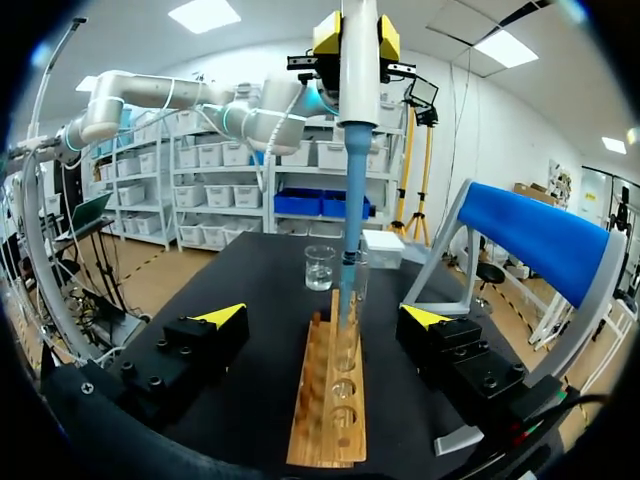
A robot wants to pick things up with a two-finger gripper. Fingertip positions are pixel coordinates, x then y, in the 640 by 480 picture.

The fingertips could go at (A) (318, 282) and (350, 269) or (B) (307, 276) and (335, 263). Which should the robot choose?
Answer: B

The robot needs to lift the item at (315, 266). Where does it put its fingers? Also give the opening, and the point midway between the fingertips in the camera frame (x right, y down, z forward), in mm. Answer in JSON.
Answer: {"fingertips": [[299, 267], [339, 268]], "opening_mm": 86, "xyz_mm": [-10, 69, 440]}

